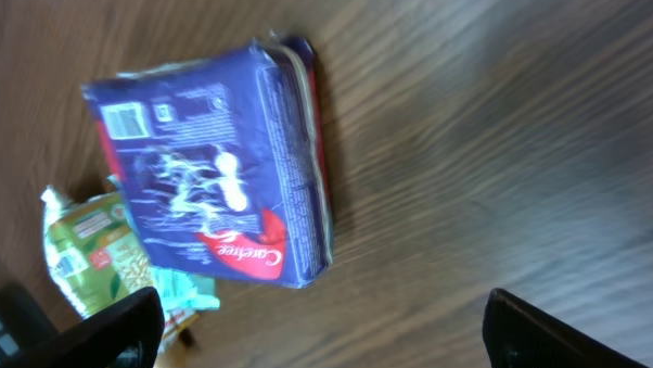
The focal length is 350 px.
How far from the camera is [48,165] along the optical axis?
1.159 feet

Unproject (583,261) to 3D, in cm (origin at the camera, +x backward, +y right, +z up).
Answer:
(-17.2, 12.5, -3.7)

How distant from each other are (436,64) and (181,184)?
0.142 meters

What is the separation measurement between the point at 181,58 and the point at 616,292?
0.914 feet

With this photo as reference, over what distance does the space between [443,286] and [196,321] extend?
24.7 centimetres

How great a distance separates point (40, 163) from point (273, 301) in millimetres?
292

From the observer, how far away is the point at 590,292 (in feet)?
0.578

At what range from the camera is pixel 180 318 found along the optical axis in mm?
309

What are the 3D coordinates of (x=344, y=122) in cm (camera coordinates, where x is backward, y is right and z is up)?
(-19.8, 1.0, 3.5)

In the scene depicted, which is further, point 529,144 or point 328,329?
point 328,329

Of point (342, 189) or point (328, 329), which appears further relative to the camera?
point (328, 329)

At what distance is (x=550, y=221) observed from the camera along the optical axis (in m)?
0.172

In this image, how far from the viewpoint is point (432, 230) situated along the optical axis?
200 millimetres

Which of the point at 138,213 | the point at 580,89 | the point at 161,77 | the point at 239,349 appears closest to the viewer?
the point at 580,89

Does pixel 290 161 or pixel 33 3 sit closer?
pixel 290 161

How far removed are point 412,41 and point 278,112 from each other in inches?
2.89

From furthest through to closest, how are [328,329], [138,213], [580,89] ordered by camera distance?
[328,329] > [138,213] > [580,89]

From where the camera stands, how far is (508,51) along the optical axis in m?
0.153

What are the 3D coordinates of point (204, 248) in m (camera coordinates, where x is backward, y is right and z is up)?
(-0.199, -0.069, -0.036)

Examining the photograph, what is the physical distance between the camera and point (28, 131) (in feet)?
1.136

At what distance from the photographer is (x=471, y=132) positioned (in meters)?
0.172

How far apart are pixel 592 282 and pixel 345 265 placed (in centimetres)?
13.4

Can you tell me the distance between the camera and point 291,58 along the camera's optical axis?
0.164m
